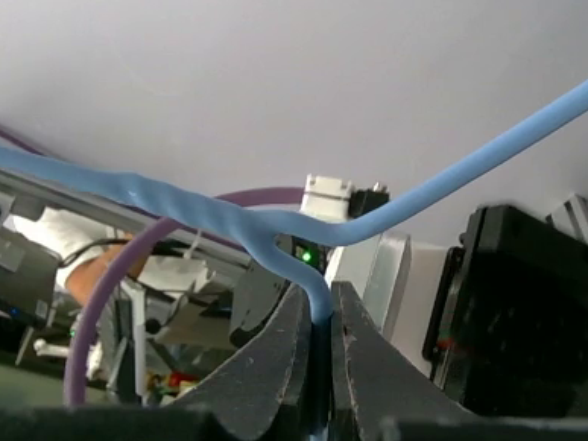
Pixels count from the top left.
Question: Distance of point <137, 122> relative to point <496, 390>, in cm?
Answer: Looks like 49.9 centimetres.

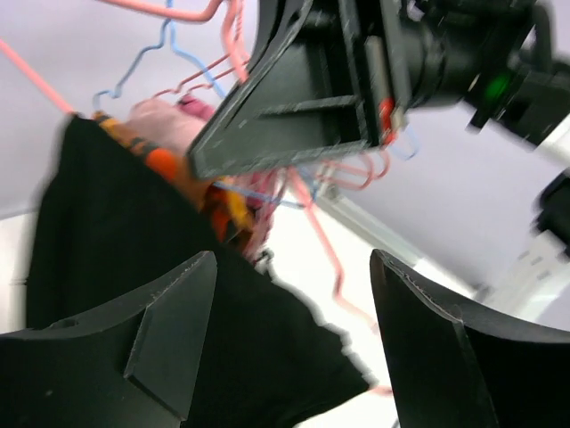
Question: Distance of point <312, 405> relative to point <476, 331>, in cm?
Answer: Looks like 24.1 centimetres.

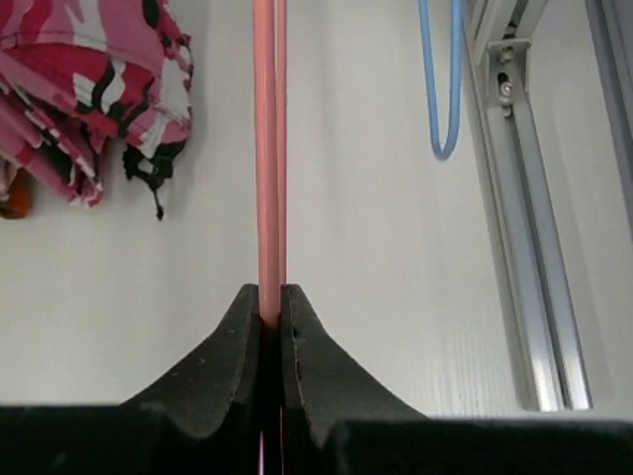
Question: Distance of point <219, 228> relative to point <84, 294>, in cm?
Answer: Looks like 13.8 centimetres.

